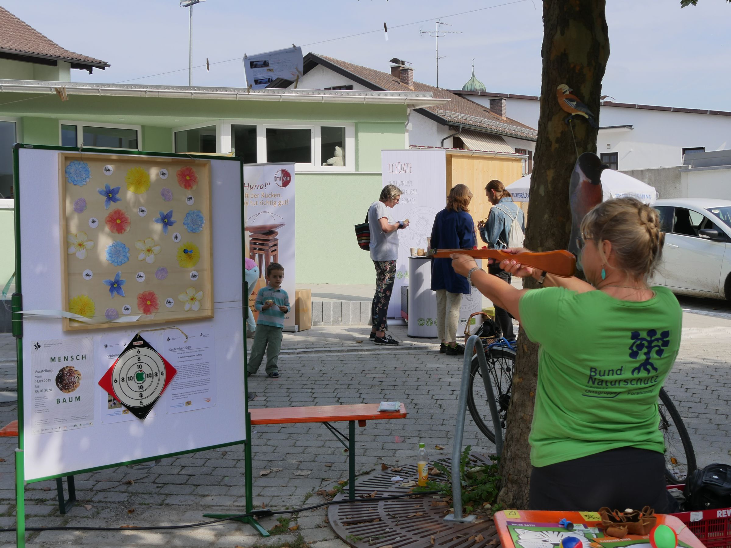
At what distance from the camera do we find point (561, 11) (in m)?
3.63

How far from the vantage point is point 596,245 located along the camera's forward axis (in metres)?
2.24

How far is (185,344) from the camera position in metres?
4.05

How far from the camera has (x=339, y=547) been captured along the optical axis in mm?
3834

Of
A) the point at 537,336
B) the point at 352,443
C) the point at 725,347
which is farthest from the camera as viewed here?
the point at 725,347

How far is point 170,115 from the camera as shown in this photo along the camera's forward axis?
1399 cm

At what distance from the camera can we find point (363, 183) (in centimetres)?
1455

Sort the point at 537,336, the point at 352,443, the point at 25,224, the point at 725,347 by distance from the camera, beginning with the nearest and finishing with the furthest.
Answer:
1. the point at 537,336
2. the point at 25,224
3. the point at 352,443
4. the point at 725,347

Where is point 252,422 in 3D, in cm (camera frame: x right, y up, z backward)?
(-69, -91, -440)

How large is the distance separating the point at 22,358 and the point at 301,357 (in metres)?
5.50

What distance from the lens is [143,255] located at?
3.91m

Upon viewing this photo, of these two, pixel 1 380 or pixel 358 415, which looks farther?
pixel 1 380

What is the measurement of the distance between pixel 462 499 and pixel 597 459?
2.02m

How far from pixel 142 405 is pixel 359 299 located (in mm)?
8575

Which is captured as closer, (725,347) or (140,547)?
(140,547)

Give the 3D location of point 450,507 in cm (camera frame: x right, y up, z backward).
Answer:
(49, -135, -414)

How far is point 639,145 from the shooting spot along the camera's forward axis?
39562mm

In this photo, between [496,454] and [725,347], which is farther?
[725,347]

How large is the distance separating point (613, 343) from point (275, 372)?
5972 mm

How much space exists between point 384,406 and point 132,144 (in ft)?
39.2

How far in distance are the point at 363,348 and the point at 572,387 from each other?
7.16 metres

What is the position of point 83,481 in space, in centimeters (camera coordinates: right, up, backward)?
(-190, -140, -484)

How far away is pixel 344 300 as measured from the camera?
483 inches
